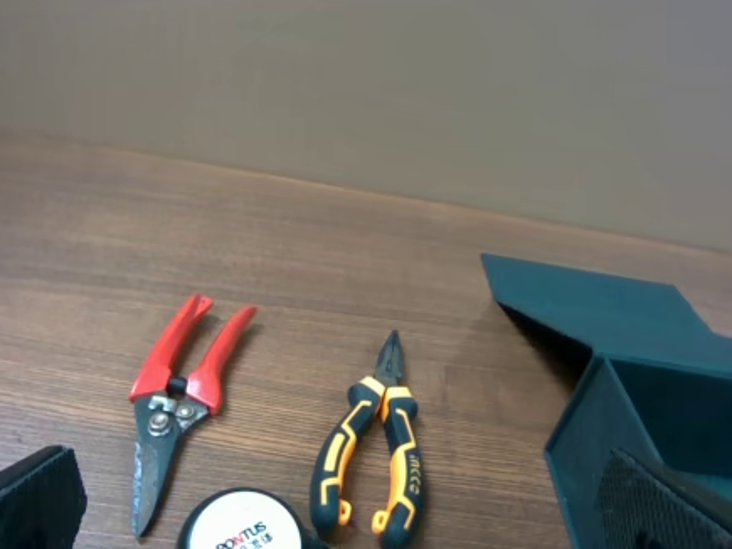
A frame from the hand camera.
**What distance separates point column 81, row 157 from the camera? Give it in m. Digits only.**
0.567

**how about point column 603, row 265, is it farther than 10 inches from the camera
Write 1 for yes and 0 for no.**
1

